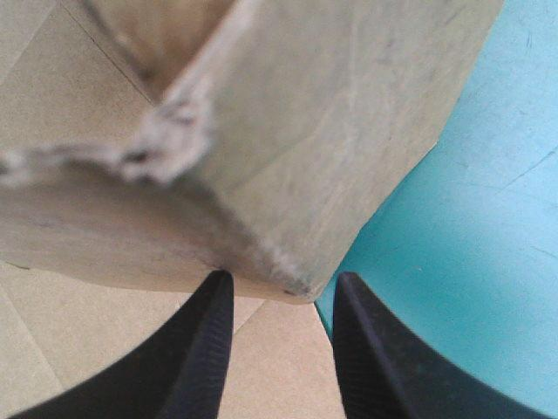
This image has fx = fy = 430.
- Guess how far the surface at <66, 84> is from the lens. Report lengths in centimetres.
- 31.7 cm
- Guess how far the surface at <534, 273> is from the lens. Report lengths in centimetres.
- 19.8 cm
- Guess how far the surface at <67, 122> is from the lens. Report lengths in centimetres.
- 31.4 cm
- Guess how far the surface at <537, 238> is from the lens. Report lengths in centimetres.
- 19.9 cm
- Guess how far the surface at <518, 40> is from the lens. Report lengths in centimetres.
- 20.7 cm
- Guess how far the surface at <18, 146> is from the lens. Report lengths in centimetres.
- 33.1 cm
